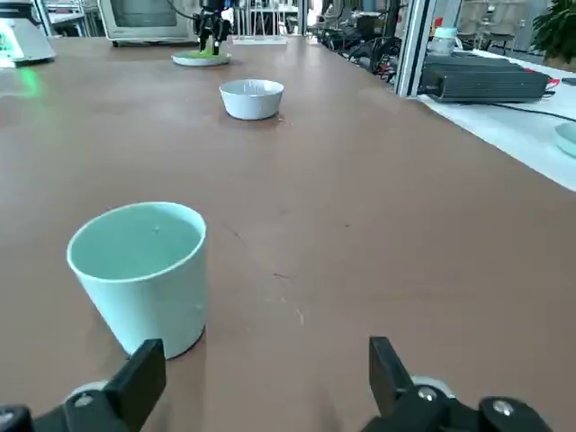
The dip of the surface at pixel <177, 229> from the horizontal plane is 86 degrees.
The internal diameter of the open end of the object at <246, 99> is 106 millimetres.
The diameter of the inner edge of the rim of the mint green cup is 73 millimetres.
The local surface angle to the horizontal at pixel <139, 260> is 88 degrees.
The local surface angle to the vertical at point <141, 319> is 7 degrees.
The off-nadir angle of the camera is 57 degrees.
